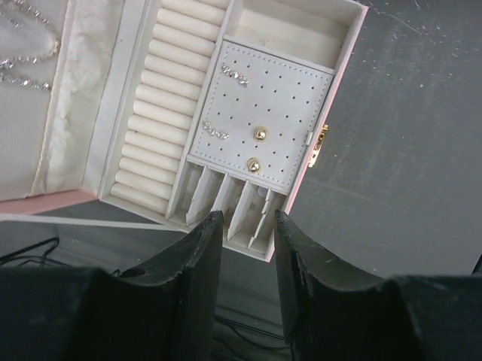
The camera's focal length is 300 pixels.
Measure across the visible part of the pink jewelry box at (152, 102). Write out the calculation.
Physical size ≈ 21.2 cm
Edge pixels: (54, 84), (324, 134)
Size in the image = √((324 - 54)² + (134 - 84)²) = 275 px
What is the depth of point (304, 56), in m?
0.269
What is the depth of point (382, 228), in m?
0.334
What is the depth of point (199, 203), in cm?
27.7
